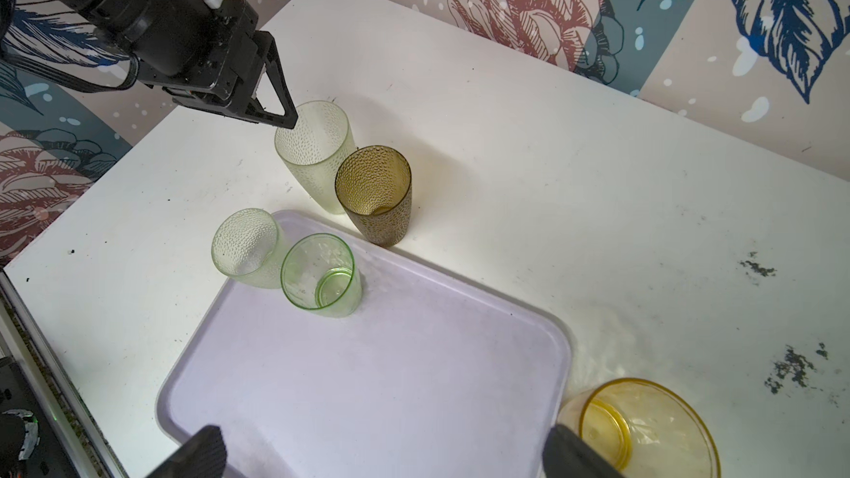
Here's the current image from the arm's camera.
teleop check: sideways distance from claw to the dark brown dimpled translucent tumbler at pixel <374, 174>?
Left by 0.3 inches

How far apart are the fingertips and the tray at pixel <384, 415>?
1: 6.8 inches 2: 10.1 inches
2

Distance the end effector must still advance to draw level with the dark brown dimpled translucent tumbler at pixel <374, 174>?
1: 11.9 inches 2: 24.1 inches
1

